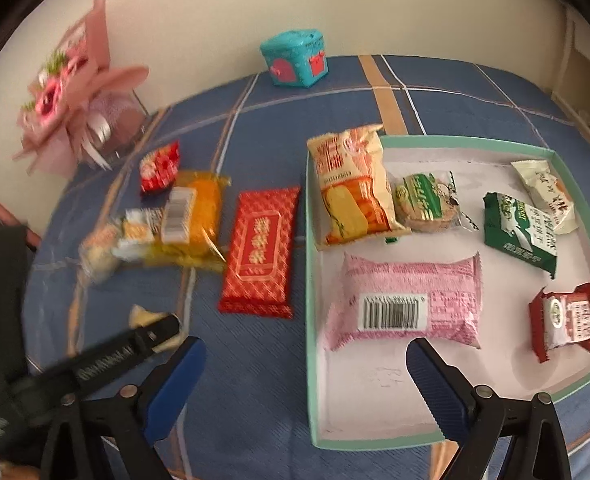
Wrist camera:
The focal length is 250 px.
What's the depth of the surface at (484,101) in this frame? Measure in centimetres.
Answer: Roughly 24.2 cm
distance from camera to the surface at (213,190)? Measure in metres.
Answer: Roughly 0.220 m
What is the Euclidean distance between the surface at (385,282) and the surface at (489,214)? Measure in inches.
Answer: Roughly 4.8 in
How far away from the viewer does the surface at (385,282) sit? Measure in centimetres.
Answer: Roughly 13.2 cm
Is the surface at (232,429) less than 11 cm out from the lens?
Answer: No
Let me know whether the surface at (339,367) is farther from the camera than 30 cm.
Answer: No
